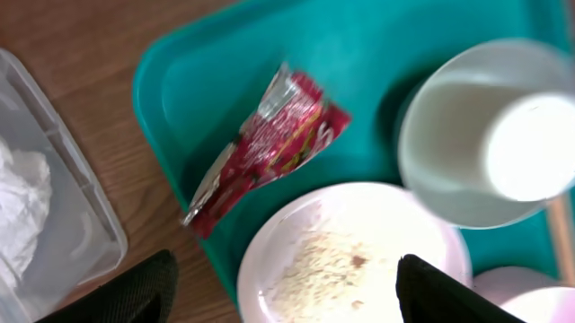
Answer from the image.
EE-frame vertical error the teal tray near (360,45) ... Up: 2.2 inches.
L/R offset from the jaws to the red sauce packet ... Left: 0.5 inches.
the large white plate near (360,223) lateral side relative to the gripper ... Right.
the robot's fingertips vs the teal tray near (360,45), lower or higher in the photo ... Lower.
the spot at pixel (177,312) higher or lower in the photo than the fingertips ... Lower.
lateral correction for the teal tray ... Right: 2.1 inches.
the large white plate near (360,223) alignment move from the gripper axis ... Right: 2.3 inches; down: 2.9 inches.
